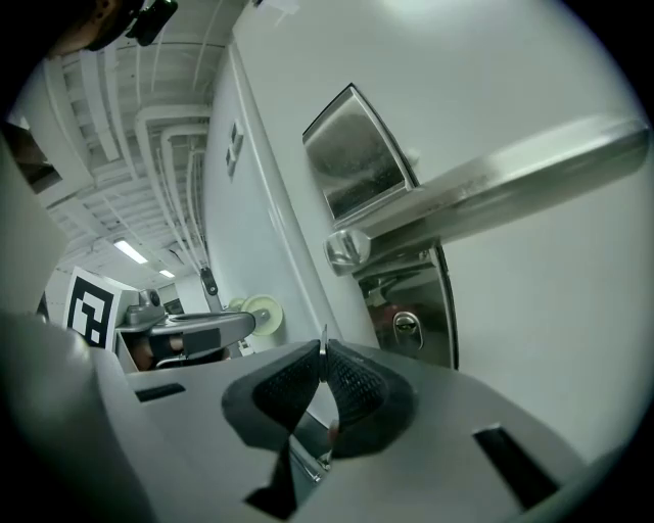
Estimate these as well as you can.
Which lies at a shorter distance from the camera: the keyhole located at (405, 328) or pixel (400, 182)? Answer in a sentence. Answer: Pixel (400, 182) is closest.
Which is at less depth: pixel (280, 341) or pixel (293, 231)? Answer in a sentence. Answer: Pixel (293, 231) is nearer the lens.
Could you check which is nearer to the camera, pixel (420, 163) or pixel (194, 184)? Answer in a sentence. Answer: The closer one is pixel (420, 163).
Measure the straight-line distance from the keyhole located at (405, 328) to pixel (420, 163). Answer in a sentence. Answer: The distance is about 5.0 in.
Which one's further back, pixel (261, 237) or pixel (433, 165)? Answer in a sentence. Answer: Pixel (261, 237) is deeper.
